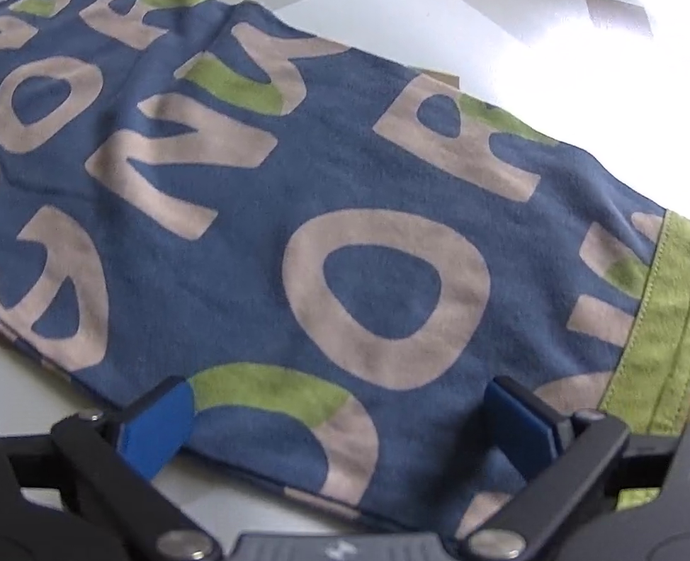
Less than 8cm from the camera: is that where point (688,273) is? No
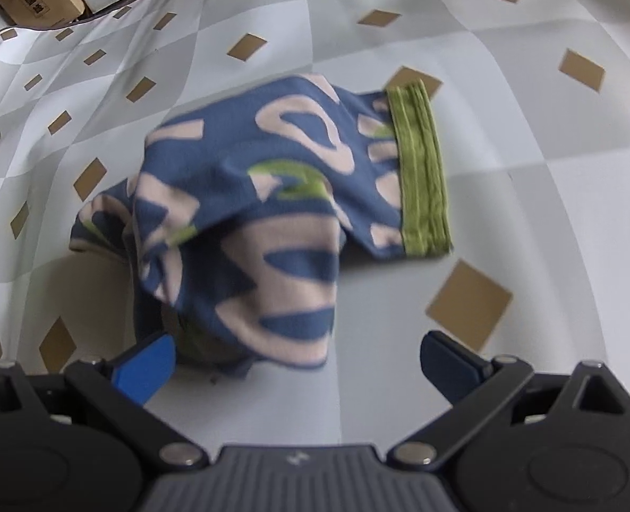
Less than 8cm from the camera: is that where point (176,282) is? No
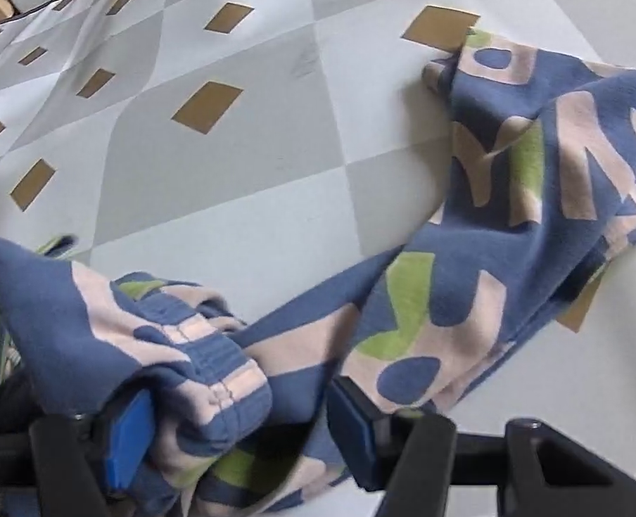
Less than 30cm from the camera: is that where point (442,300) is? Yes
